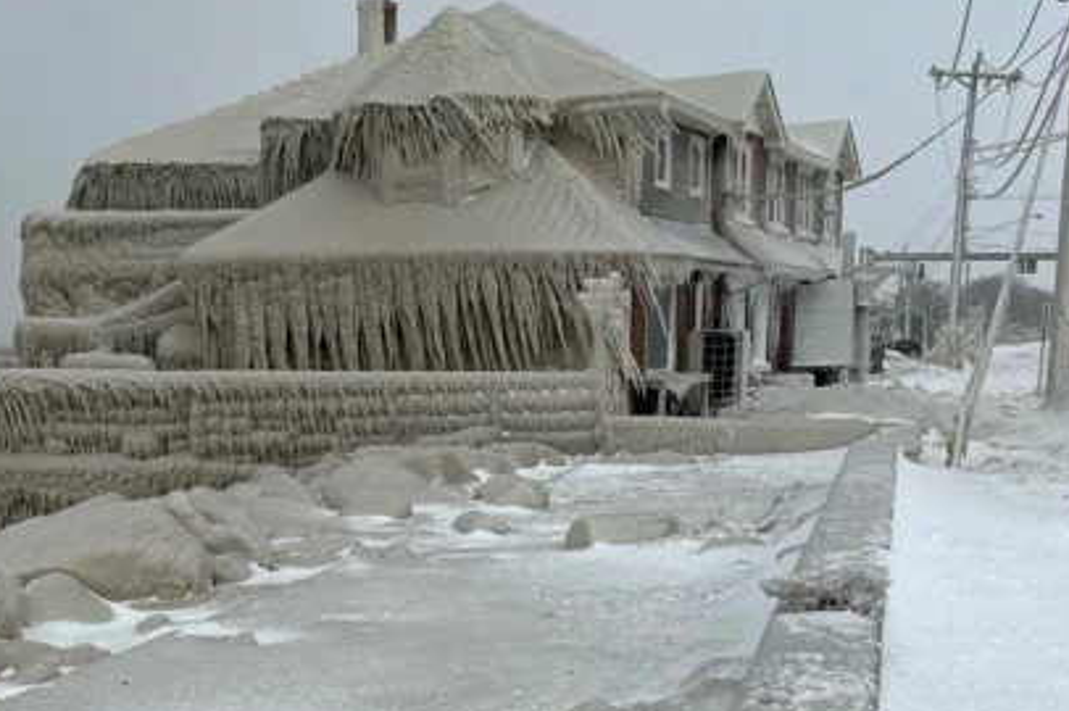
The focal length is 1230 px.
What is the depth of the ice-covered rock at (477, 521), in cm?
796.9
